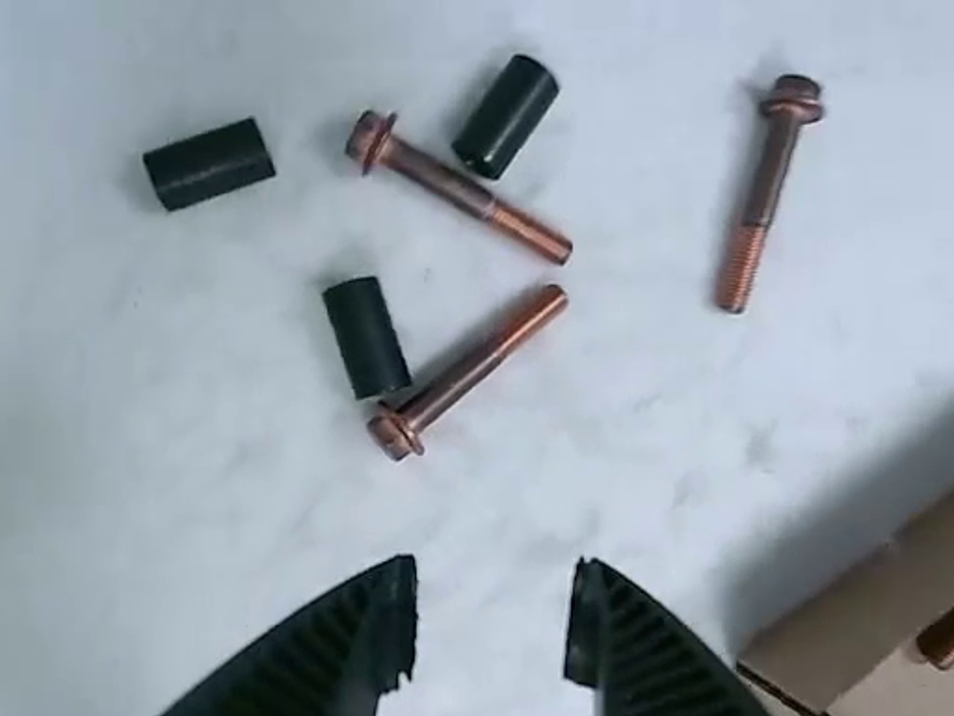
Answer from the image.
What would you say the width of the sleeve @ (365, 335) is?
0.6 inches
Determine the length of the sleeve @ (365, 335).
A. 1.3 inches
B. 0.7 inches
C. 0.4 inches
A. 1.3 inches
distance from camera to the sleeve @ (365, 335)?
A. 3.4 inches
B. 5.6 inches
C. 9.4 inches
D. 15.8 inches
C. 9.4 inches
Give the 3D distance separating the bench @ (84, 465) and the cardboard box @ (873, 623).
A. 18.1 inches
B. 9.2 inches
B. 9.2 inches
